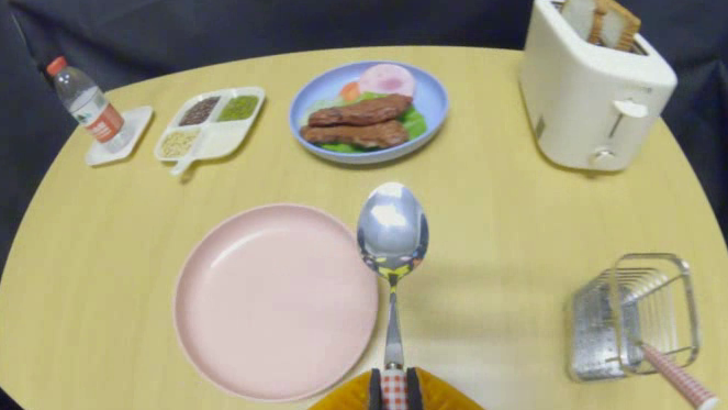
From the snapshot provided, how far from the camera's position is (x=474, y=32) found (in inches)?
24.94

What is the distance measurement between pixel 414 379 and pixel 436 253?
22.4 centimetres

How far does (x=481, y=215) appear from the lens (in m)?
0.360

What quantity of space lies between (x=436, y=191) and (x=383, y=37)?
477 mm

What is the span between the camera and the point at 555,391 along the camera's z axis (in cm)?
23.6

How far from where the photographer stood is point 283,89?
21.19 inches

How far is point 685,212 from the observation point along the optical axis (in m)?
0.318

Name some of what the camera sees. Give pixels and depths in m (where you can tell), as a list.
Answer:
- pale wooden counter (110,258): 0.371 m
- shiny metal spoon (392,234): 0.160 m
- fork (676,377)

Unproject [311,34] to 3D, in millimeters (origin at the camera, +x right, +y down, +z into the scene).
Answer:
(-121, -410, 659)

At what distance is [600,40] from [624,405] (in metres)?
0.454

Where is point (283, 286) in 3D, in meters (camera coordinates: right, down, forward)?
(-0.079, 0.089, 0.329)

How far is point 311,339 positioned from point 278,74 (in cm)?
49.7

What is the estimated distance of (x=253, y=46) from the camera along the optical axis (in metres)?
0.680

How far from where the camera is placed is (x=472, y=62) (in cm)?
54.1

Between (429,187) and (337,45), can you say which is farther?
(337,45)

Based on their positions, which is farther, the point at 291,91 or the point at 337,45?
the point at 337,45

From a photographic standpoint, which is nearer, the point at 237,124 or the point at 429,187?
the point at 429,187

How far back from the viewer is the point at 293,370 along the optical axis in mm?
276
